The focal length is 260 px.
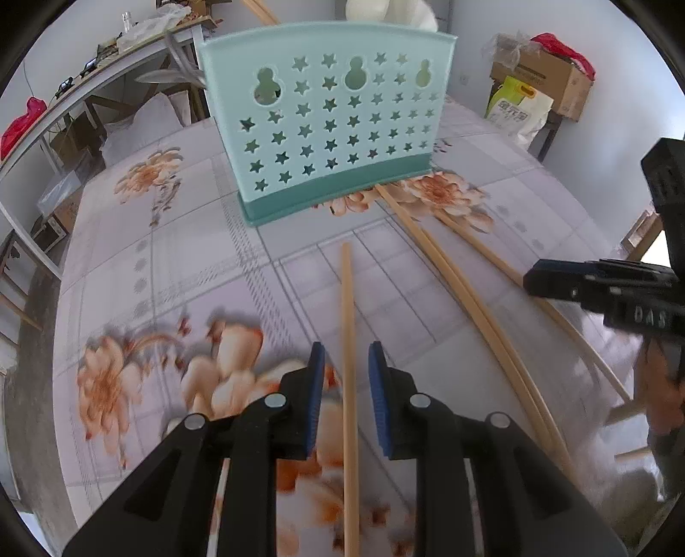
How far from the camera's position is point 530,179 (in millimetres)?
250

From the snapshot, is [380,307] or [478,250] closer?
[380,307]

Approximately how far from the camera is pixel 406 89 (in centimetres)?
15.1

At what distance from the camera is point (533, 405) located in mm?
117

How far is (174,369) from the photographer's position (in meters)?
0.13

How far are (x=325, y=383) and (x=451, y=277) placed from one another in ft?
0.34

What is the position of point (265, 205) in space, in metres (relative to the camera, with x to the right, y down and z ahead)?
(-0.059, -0.062, 0.185)

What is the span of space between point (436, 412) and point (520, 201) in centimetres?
25.6

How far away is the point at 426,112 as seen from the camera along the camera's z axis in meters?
0.18

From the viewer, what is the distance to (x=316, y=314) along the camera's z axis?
0.509ft

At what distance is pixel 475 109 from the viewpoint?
1.36 metres

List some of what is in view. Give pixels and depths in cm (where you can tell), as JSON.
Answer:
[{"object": "yellow-green bag", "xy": [518, 107], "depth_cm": 75.8}, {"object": "cardboard box", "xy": [544, 82]}, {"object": "round table", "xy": [171, 266], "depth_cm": 17.5}, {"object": "mint-green star-pierced utensil holder", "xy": [330, 129], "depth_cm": 15.9}, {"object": "cluttered shelf", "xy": [107, 77]}]

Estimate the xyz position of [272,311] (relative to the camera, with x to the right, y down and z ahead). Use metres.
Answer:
(-0.043, 0.014, 0.156)

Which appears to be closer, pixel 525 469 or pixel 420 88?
pixel 525 469

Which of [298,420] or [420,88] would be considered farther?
[420,88]

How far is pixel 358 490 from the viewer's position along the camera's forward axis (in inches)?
3.88

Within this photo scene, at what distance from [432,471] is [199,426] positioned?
66mm

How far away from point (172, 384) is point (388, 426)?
0.13m
